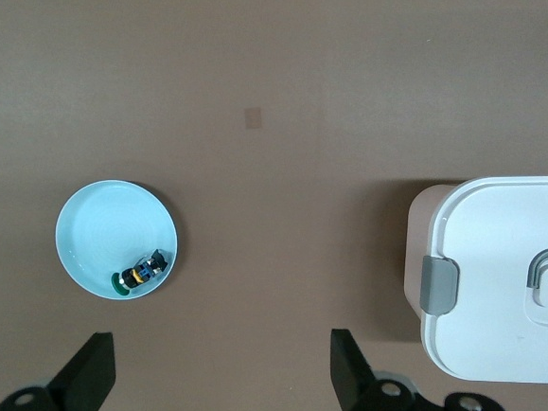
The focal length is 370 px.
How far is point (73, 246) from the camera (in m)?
0.565
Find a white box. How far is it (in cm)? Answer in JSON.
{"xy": [490, 253], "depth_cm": 38.9}
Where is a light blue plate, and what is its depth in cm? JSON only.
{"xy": [97, 223], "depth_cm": 56.2}
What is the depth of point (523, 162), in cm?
52.3
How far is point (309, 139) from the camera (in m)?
0.532
